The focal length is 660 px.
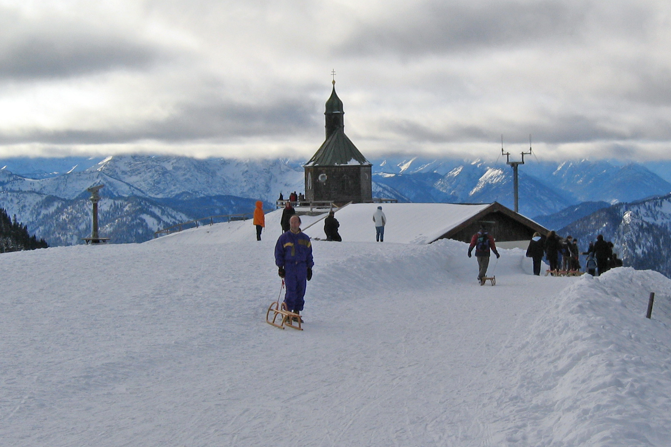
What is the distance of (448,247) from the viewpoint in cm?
2552

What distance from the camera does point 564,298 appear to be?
1426cm

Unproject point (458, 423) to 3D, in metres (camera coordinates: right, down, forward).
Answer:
(1.49, 2.43, 7.96)

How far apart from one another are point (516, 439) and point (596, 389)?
1514 mm

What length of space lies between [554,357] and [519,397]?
1664mm

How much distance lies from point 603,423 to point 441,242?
1935 centimetres

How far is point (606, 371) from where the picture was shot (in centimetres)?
863

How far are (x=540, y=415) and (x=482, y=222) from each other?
31.9m

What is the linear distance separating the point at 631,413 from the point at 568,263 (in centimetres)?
2172

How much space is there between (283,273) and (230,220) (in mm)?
51280

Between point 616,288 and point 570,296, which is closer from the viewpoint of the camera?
point 570,296

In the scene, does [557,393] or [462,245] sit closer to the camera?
[557,393]

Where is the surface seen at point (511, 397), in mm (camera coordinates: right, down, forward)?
(2380, 2355, 8812)

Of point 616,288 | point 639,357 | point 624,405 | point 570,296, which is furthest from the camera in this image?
point 616,288

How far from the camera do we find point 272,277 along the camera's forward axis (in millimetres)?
18694

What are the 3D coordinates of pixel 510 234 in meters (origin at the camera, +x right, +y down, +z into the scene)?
(11.12, 0.71, 41.20)

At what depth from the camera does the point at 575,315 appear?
12.1m

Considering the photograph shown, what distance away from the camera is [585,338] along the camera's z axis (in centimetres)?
1048

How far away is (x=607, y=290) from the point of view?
51.8ft

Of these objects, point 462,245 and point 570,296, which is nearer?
point 570,296

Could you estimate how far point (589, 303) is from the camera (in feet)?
43.5

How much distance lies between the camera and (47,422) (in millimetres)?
8568

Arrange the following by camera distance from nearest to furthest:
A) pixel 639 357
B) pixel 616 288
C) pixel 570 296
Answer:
pixel 639 357
pixel 570 296
pixel 616 288
